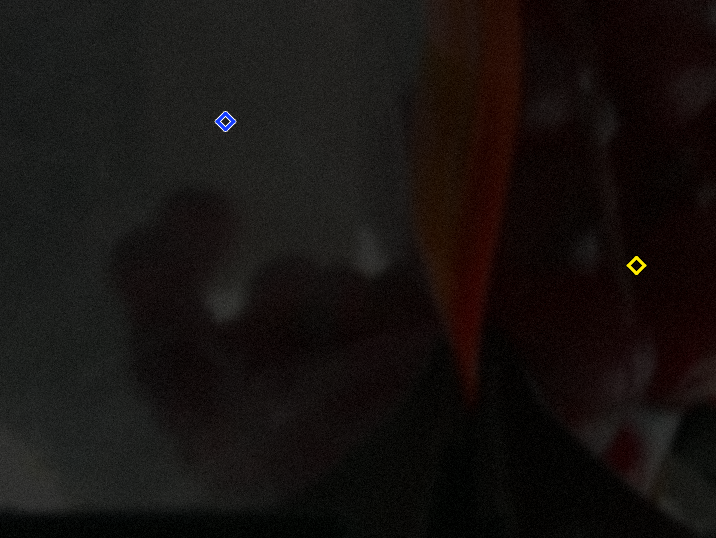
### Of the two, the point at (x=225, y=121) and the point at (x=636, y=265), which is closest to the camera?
point at (x=636, y=265)

